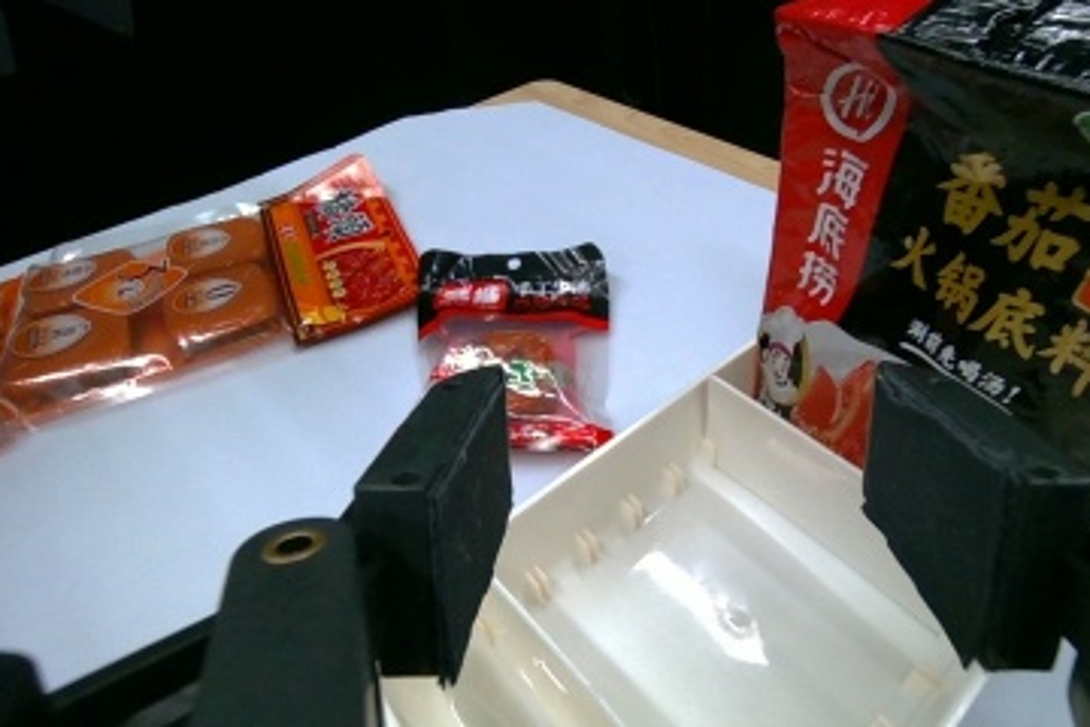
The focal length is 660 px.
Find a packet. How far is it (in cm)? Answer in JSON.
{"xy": [510, 304], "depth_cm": 39.2}
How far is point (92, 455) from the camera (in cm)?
33.5
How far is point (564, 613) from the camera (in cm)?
26.1
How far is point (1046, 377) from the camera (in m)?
0.18
